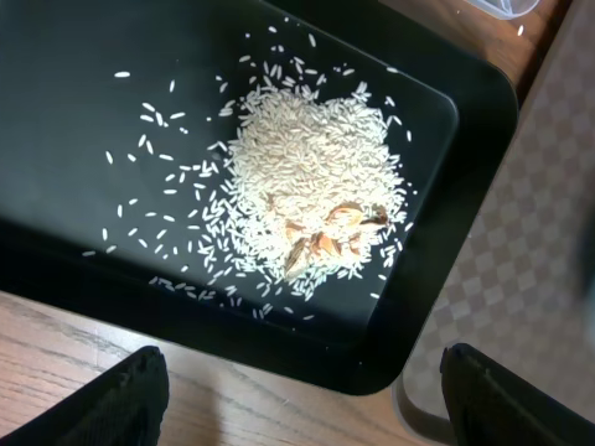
Am I, at my fingertips, closer than 400 millimeters to the black tray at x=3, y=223? True or false?
Answer: true
